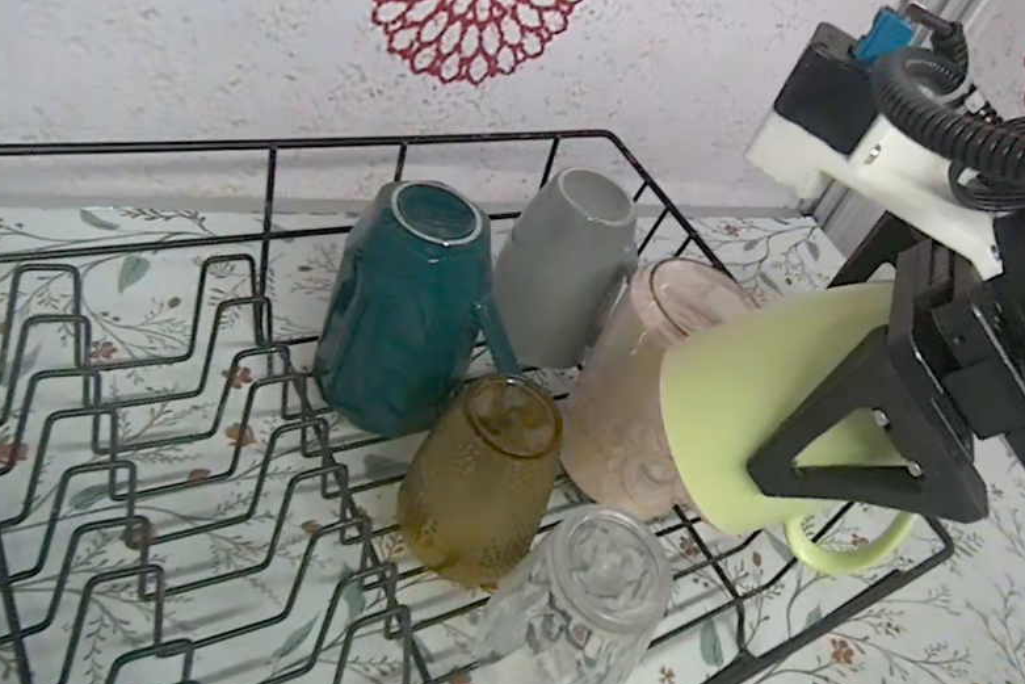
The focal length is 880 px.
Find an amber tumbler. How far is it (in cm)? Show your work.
Position in the image: (484, 469)
Endpoints: (437, 573), (532, 383)
Size in pixels = sqrt((532 - 437)**2 + (573 - 383)**2) = 212 px
True size ~ 10.2 cm
Distance from the camera = focal length * true size / size in pixels = 880 * 10.2 / 212 = 42.3 cm
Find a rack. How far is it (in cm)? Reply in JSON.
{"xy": [100, 578], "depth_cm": 38.6}
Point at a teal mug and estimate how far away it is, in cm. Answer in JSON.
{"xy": [415, 305], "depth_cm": 42.5}
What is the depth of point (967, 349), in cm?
26.6
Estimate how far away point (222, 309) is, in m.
0.503
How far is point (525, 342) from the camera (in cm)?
54.9
